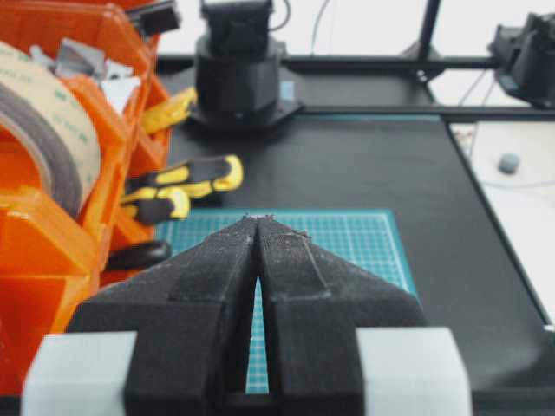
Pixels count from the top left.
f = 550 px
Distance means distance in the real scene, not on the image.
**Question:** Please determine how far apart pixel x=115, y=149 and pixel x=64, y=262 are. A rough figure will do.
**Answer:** Pixel x=115, y=149 and pixel x=64, y=262 sit about 10 cm from each other.

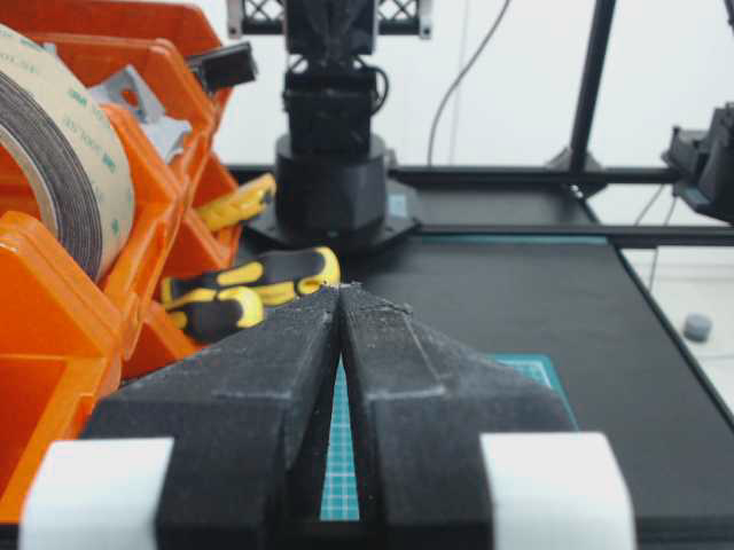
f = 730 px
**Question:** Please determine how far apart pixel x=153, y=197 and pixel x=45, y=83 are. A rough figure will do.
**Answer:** Pixel x=153, y=197 and pixel x=45, y=83 sit about 8 cm from each other.

